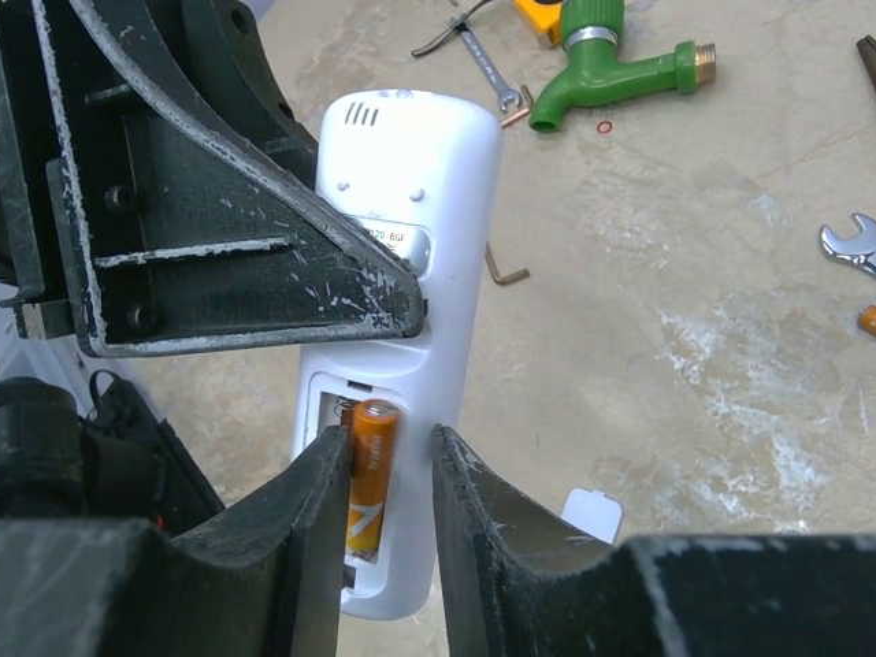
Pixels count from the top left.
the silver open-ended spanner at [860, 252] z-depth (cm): 28
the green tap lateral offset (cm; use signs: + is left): -12
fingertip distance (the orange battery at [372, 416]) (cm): 1
